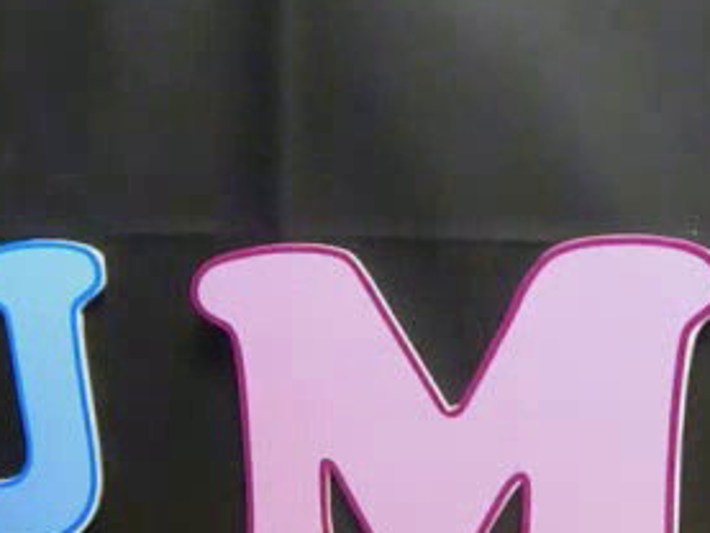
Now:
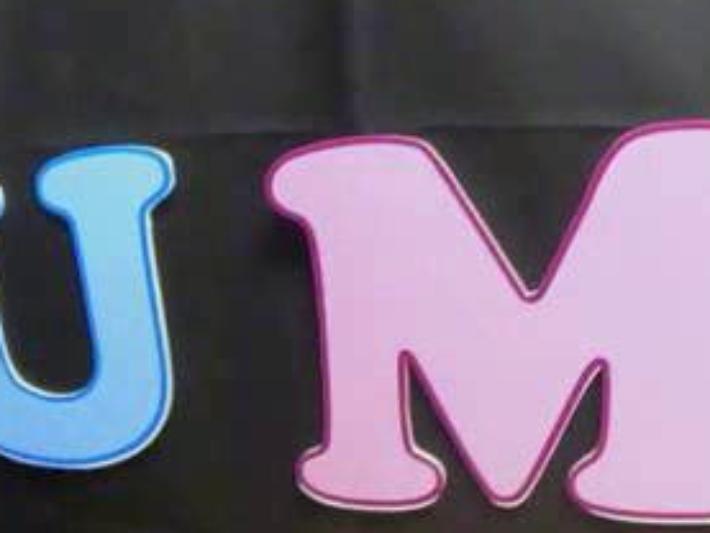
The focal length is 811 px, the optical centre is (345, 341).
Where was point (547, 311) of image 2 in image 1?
[468, 425]
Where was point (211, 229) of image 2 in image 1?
[139, 330]
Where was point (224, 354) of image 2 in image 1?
[151, 453]
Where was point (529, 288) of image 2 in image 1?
[450, 402]
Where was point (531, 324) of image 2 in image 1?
[452, 437]
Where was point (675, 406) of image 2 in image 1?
[596, 518]
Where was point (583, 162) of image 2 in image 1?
[507, 277]
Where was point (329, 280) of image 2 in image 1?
[252, 387]
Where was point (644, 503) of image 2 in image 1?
out of view
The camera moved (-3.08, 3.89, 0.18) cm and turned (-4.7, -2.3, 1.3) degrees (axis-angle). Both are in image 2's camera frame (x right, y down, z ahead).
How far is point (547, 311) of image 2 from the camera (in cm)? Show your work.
In image 1: (468, 425)
Lens distortion: too large to triangulate
Depth by eye ≈ 52.0 cm
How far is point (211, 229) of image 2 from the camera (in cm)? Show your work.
In image 1: (139, 330)
Lens distortion: too large to triangulate
Depth by eye ≈ 59.7 cm
